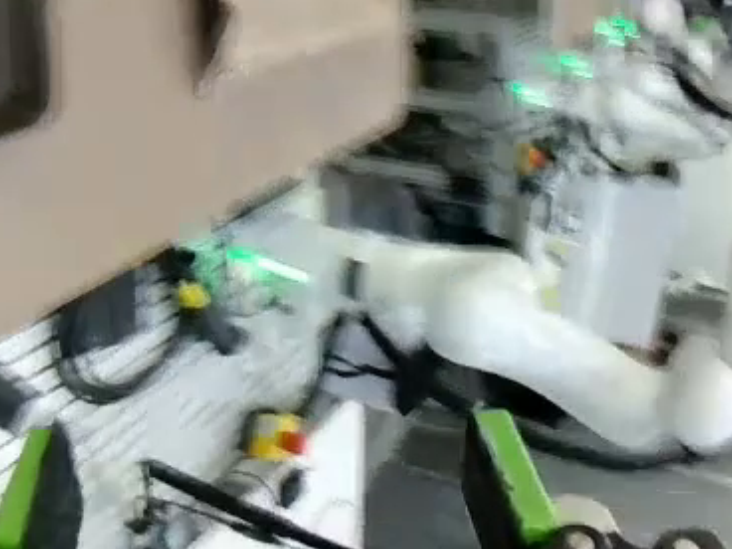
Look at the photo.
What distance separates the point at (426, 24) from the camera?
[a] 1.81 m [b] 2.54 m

b

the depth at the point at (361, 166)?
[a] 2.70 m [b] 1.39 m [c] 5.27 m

a

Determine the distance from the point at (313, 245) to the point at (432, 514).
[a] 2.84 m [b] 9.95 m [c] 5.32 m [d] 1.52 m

a

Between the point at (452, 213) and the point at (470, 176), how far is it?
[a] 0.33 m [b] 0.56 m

b

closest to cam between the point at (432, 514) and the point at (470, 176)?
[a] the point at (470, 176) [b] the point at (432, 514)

a

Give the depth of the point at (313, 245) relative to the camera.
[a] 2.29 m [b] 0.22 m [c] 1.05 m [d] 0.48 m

c

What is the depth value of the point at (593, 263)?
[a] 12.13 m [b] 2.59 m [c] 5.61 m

b

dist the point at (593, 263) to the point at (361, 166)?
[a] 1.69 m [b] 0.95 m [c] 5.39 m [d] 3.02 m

b

